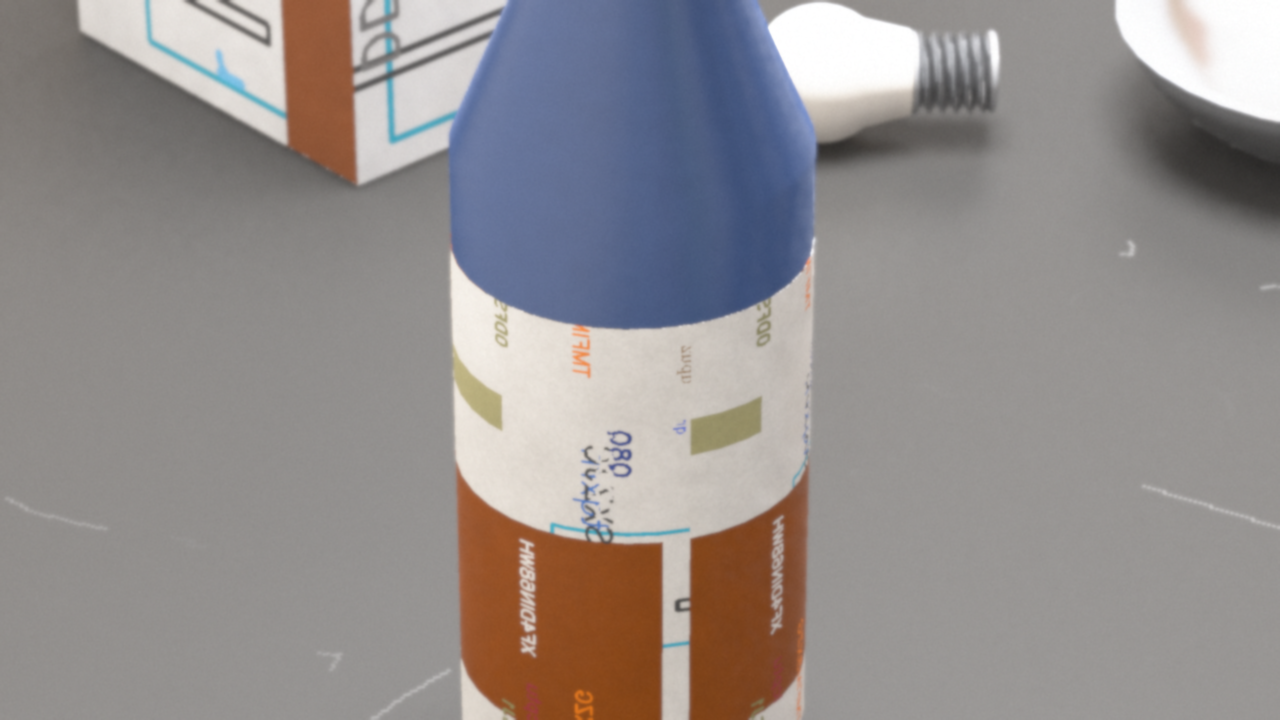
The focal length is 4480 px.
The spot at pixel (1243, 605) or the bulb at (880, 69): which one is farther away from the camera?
bulb at (880, 69)
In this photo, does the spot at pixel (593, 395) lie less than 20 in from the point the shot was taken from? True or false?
false
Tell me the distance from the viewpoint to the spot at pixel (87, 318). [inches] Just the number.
32.9
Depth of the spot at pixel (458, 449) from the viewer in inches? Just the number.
26.5
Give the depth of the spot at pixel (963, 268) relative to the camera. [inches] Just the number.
33.5
